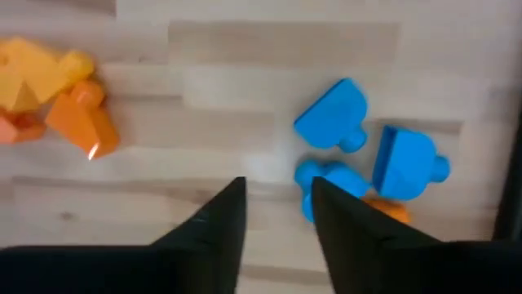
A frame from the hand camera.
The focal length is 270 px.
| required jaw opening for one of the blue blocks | 6 centimeters |
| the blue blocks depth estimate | 23 centimeters |
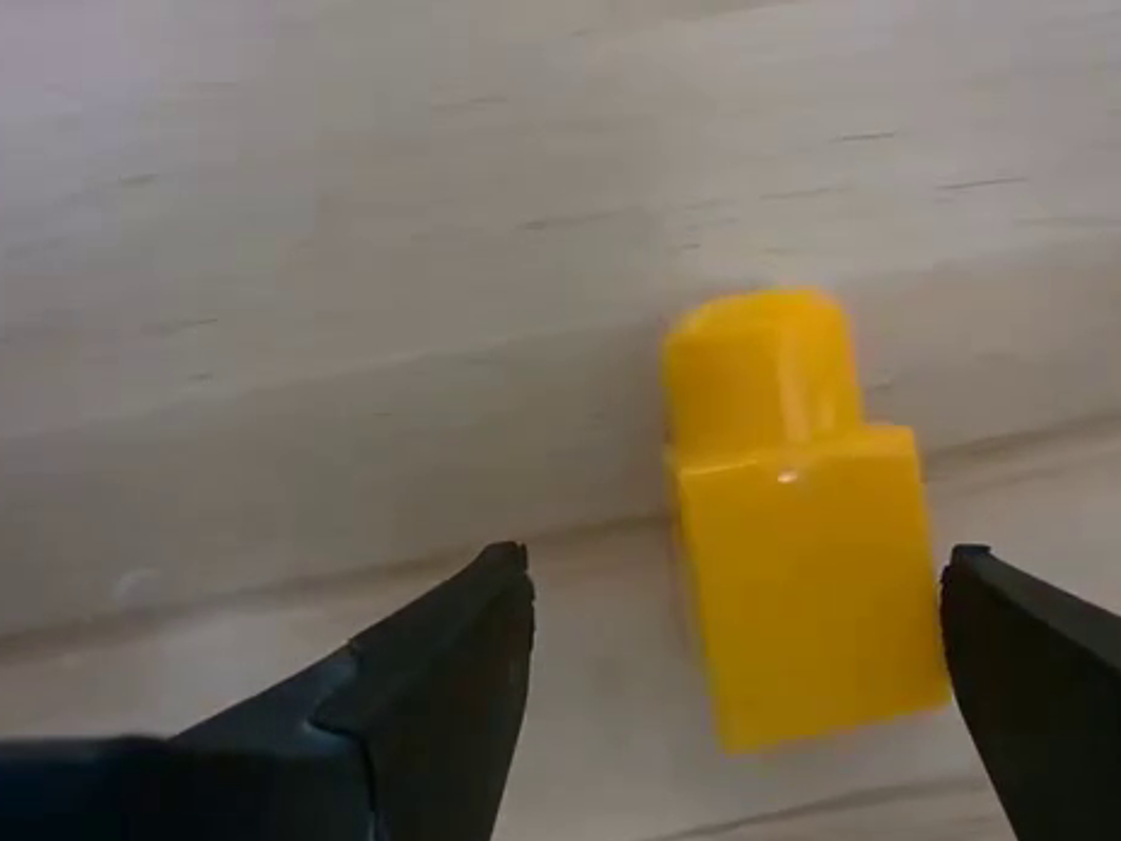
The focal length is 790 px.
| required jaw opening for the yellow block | 3 centimeters |
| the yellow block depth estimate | 10 centimeters |
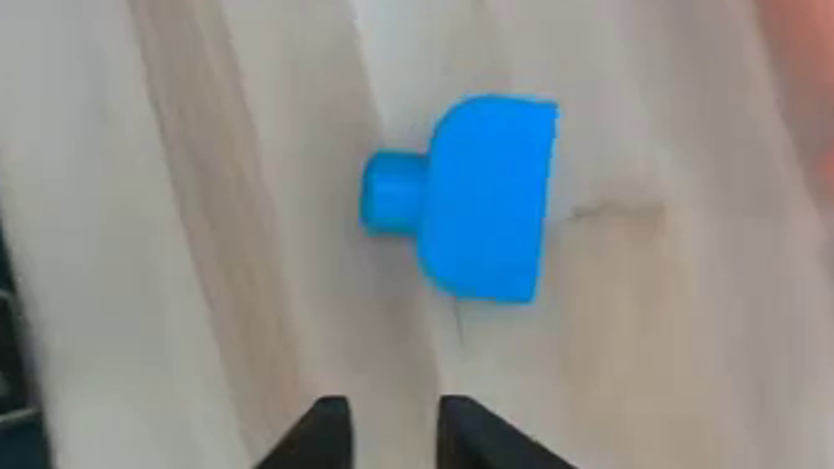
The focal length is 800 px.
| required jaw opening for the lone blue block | 6 centimeters |
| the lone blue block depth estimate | 25 centimeters |
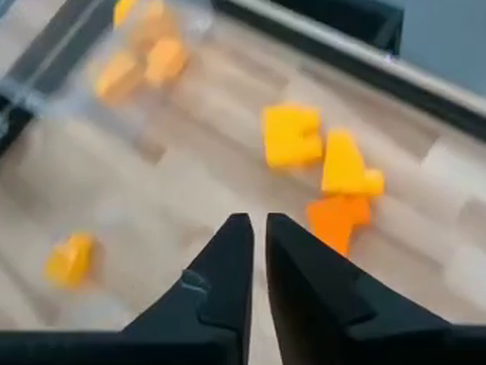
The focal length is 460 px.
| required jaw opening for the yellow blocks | 6 centimeters |
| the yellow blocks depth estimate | 47 centimeters |
